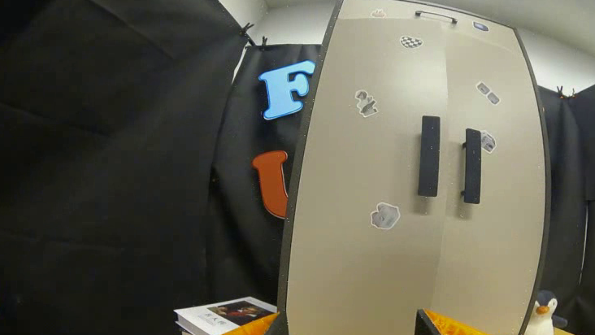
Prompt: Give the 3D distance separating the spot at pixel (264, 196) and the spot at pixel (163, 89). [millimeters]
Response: About 576 millimeters apart.

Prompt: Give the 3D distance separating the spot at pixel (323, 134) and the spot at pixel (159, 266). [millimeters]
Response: About 683 millimeters apart.

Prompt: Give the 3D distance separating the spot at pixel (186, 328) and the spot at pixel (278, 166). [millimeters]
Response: About 703 millimeters apart.

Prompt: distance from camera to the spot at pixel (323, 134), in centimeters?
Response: The camera is 44.7 centimeters from the spot at pixel (323, 134).

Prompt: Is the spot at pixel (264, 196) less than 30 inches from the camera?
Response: nope

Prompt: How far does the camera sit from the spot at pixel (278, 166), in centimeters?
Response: Roughly 98.6 centimeters from the viewpoint.

